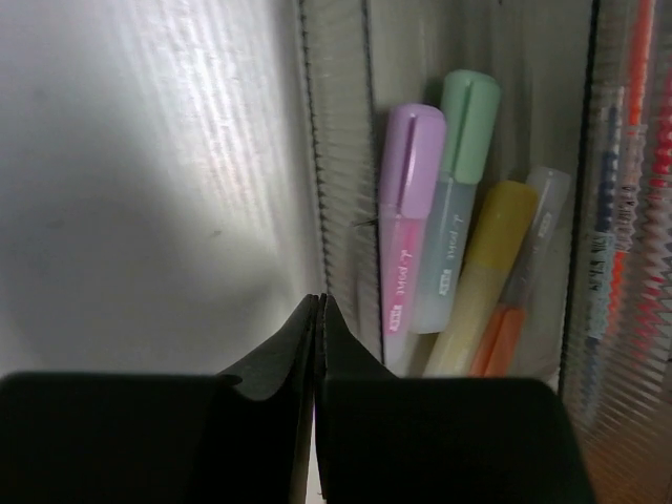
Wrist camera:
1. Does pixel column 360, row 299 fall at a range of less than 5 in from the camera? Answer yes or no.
no
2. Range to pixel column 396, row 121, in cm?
16.5 cm from the camera.
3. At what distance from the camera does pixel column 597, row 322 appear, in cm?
Maybe 16.7 cm.
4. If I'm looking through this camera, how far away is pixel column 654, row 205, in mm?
About 136 mm from the camera.
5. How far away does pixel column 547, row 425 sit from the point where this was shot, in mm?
Roughly 31 mm from the viewpoint.
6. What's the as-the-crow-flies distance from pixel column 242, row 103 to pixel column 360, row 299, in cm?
Around 9.4 cm.
